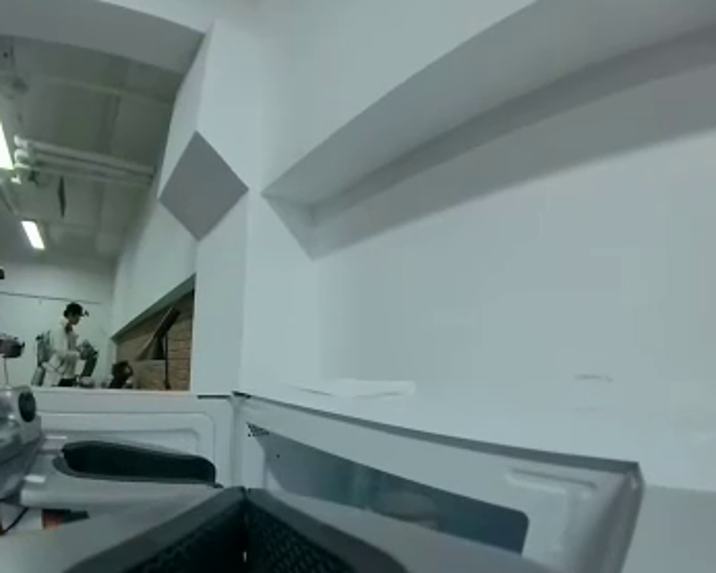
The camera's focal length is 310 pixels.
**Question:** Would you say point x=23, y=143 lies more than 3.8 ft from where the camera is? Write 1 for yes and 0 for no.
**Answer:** 1

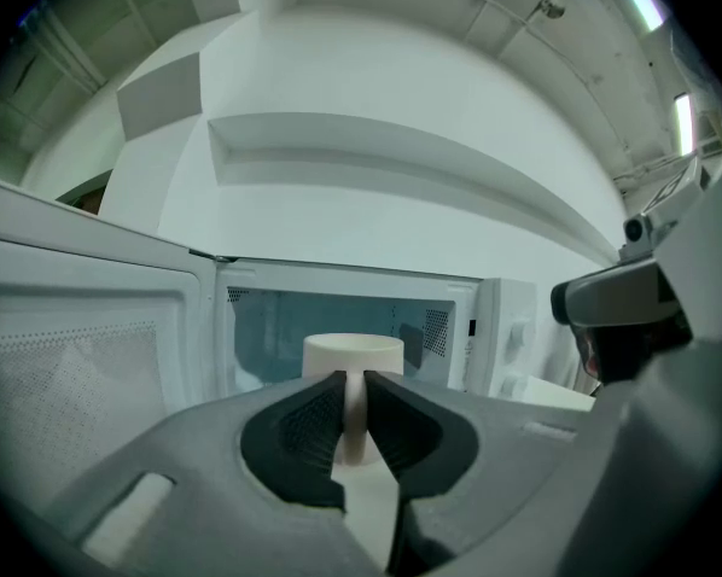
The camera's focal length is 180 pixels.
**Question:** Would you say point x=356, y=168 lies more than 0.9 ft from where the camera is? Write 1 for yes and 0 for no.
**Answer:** 1

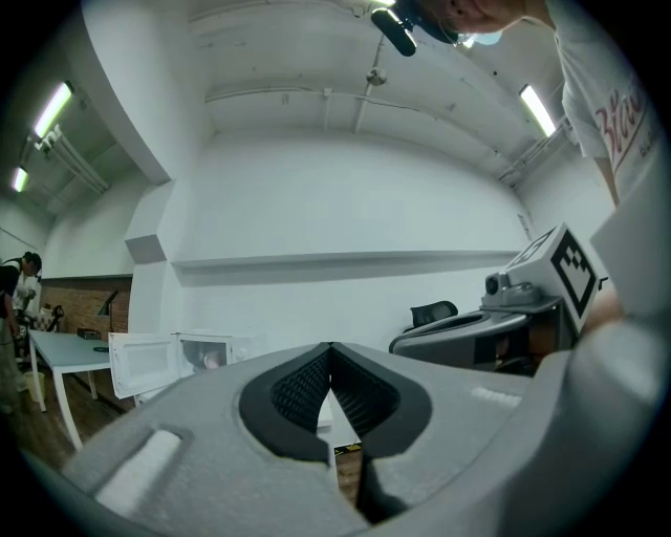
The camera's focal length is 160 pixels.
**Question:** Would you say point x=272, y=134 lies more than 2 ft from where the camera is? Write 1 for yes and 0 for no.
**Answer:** 1

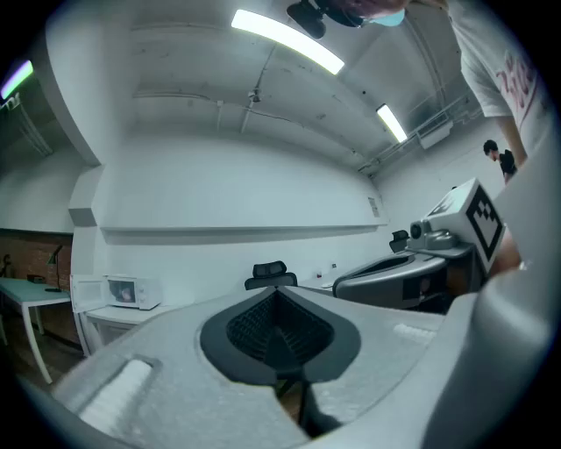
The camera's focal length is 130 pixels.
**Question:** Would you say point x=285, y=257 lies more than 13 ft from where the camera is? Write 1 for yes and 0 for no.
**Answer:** 0

